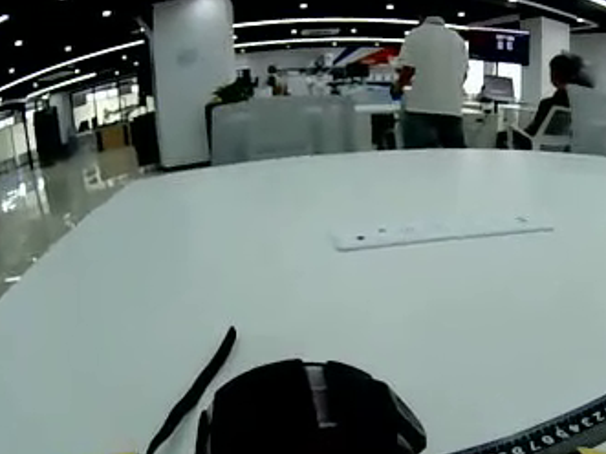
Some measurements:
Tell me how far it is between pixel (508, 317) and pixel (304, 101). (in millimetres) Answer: approximately 1042 mm
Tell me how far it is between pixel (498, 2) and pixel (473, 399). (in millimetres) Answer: approximately 6987 mm
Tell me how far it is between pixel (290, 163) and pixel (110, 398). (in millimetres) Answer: approximately 721 mm
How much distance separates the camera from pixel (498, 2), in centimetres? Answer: approximately 512 cm
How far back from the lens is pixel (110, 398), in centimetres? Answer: approximately 23 cm
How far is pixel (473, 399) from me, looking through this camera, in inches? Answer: approximately 8 in
